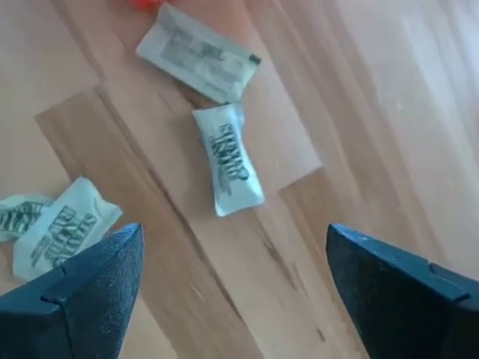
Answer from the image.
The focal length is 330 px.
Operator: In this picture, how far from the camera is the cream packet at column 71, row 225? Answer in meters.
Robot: ~0.170 m.
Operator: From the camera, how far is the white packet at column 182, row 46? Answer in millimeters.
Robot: ~178 mm.
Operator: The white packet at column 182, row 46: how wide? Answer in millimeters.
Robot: ~33 mm.
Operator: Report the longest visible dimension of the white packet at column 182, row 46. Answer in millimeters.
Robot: ~60 mm.
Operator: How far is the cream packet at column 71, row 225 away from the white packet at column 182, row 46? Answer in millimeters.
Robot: ~113 mm.
